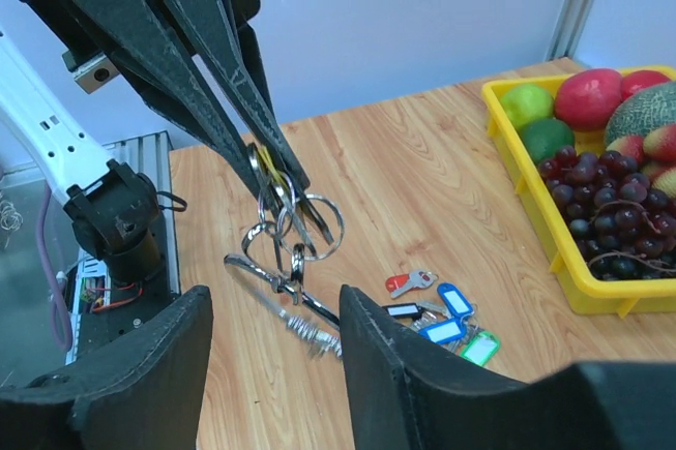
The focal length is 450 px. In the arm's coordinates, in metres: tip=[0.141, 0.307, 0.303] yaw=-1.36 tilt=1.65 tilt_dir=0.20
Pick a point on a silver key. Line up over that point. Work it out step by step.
Silver key: pixel (419, 279)
Spot straight below the gripper: below the picture
Error right in the picture ~ 0.135 m
Error up in the picture ~ 0.225 m
Picture right, in the arm's axes = (cos(yaw), sin(yaw)) = (cos(-1.36), sin(-1.36)) = (0.209, -0.978)
Picture up, in the arm's axes = (-sin(yaw), cos(yaw)) = (0.978, 0.209)
Move = error right * picture right + error up * picture up = 0.135 * (0.209, -0.978) + 0.225 * (0.978, 0.209) = (0.248, -0.085) m
Goal = tip + move = (0.141, 0.307) + (0.248, -0.085) = (0.389, 0.222) m
Distance to move = sqrt(0.248**2 + (-0.085)**2) = 0.262 m
Already lined up (within 0.02 m)? 0.262 >= 0.02, so no
